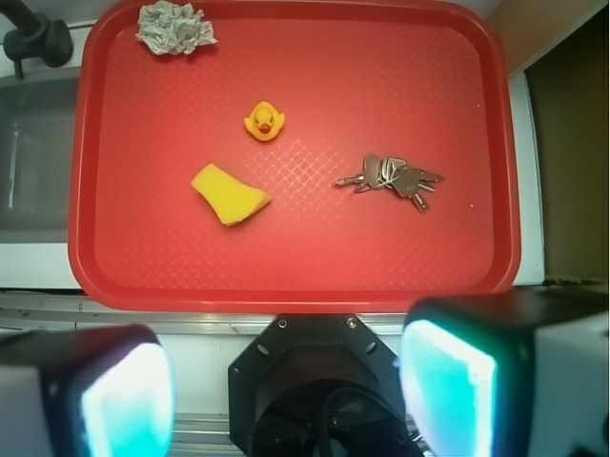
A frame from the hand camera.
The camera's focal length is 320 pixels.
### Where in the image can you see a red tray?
295,286

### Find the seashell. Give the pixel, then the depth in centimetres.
No seashell in view, so I can't say.

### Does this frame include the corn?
No.

